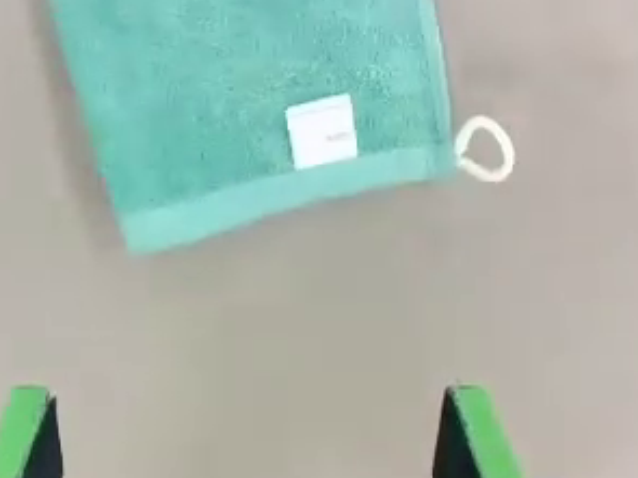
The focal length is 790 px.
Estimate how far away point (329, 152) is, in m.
0.378
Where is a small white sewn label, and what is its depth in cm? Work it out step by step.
Position in the image: (321, 128)
Opposite edges: (316, 99), (328, 163)
Size in pixels = √((328 − 316)² + (163 − 99)²) = 65 px
Physical size ≈ 3.2 cm
Distance from the camera = focal length × physical size ÷ size in pixels = 790 × 3.2 ÷ 65 = 38.9 cm
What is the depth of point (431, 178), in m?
0.388
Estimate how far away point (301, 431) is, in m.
0.424
